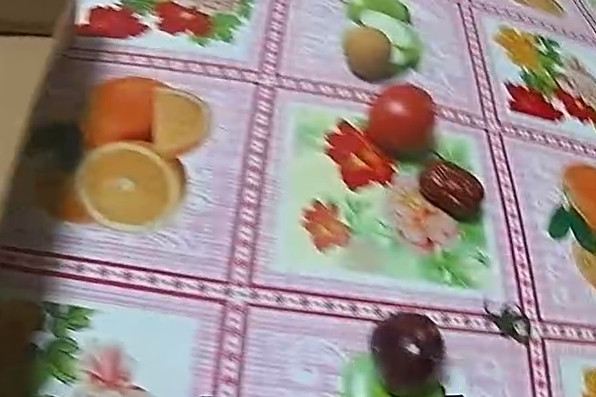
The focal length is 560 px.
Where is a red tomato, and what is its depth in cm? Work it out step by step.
Position in the image: (401, 117)
Opposite edges: (402, 84), (402, 157)
Apparent size = 157 - 84 = 73 px
Physical size ≈ 3.4 cm
Distance = focal length × physical size / apparent size = 560 × 3.4 / 73 = 26.1 cm
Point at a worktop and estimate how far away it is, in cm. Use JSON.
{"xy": [268, 253], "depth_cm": 21.7}
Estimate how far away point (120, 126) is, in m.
0.232
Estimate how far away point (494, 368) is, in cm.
21.3
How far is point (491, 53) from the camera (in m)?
0.328
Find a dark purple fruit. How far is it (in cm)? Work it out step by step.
Position in the image: (406, 350)
Opposite edges: (374, 366), (445, 345)
Apparent size = √((445 - 374)² + (366 - 345)²) = 74 px
Physical size ≈ 2.5 cm
Distance = focal length × physical size / apparent size = 560 × 2.5 / 74 = 18.9 cm
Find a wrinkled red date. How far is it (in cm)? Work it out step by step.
Position in the image: (451, 189)
Opposite edges: (421, 169), (482, 209)
Apparent size = √((482 - 421)² + (209 - 169)²) = 73 px
Physical size ≈ 3.2 cm
Distance = focal length × physical size / apparent size = 560 × 3.2 / 73 = 24.5 cm
